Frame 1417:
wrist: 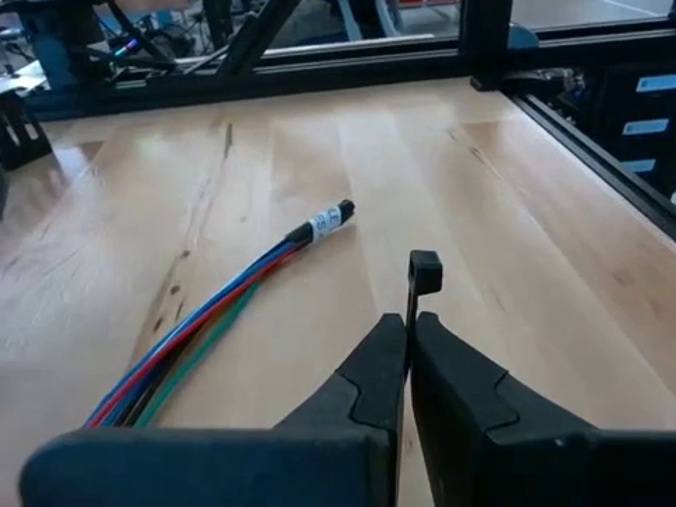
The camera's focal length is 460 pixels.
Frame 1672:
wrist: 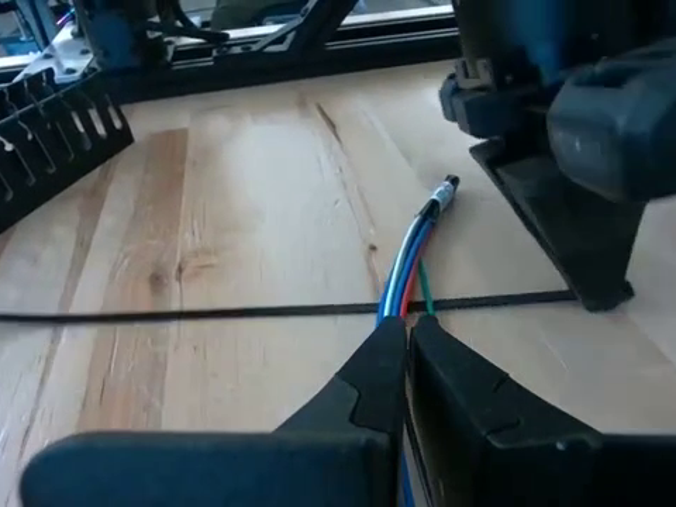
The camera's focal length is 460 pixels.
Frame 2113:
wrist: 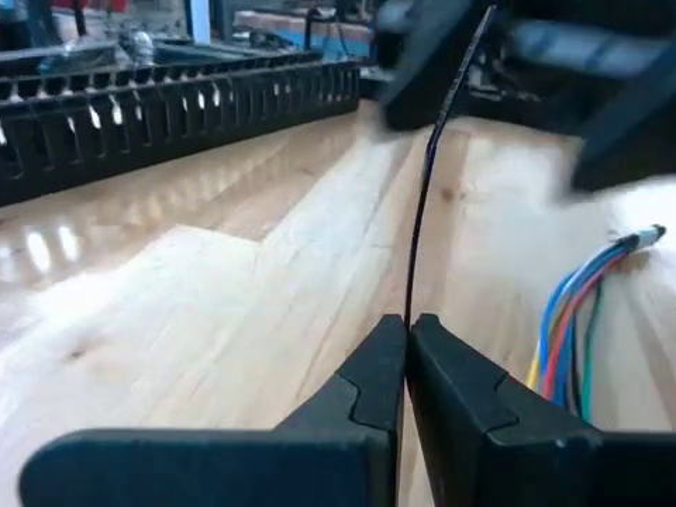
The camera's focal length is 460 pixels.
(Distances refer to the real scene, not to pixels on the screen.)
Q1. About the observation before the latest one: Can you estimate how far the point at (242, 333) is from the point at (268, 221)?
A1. 7.3 centimeters.

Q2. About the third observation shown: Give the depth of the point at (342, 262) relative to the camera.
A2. 21.0 centimeters.

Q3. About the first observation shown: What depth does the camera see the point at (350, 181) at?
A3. 27.1 centimeters.

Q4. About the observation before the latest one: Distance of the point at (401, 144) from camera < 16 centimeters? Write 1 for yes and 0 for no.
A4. 0

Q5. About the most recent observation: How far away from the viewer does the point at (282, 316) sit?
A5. 17.5 centimeters.

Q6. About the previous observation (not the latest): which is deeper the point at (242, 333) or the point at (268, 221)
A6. The point at (268, 221).

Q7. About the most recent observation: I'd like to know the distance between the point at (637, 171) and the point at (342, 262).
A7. 12.2 centimeters.

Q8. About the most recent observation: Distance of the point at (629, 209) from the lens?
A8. 29.5 centimeters.

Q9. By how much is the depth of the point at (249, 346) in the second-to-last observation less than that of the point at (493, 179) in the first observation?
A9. 7.9 centimeters.

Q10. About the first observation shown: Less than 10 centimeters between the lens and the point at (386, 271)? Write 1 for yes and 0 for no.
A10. 0

